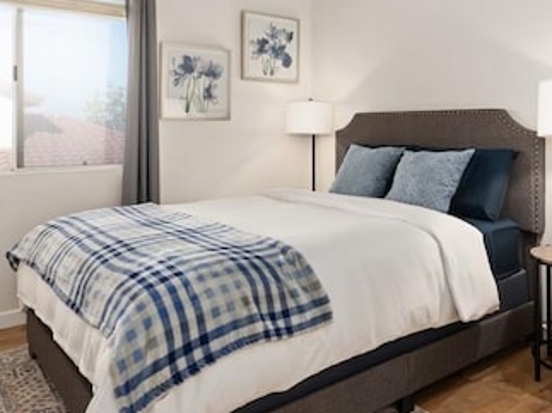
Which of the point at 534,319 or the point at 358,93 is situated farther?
the point at 358,93

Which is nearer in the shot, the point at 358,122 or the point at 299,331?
the point at 299,331

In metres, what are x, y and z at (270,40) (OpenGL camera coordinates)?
(-0.04, 1.36, -4.16)

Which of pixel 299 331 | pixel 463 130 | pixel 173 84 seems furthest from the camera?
pixel 173 84

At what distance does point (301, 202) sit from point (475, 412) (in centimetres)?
134

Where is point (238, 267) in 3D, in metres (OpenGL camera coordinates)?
(-0.12, -0.19, -1.74)

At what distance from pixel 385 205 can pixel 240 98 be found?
1895 mm

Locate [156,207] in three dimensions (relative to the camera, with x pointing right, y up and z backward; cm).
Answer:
(-63, 1, -287)

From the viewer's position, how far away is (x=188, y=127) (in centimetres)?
389

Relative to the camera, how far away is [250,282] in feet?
5.66

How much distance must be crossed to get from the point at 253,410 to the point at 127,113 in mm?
2321

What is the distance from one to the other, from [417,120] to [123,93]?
6.58ft

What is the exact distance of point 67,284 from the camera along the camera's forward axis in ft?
6.78

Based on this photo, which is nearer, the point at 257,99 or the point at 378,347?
the point at 378,347

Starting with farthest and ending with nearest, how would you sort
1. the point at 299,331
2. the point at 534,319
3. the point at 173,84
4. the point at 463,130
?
the point at 173,84, the point at 463,130, the point at 534,319, the point at 299,331

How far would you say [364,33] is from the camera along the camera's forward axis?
3.87m

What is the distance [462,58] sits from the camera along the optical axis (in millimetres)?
3159

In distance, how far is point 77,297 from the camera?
6.34 feet

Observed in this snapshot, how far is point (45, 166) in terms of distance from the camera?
3.43 meters

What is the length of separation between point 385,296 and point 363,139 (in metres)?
2.05

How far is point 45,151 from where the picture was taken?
3422 millimetres

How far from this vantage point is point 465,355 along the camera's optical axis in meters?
2.43

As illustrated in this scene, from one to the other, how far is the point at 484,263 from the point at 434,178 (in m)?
0.58
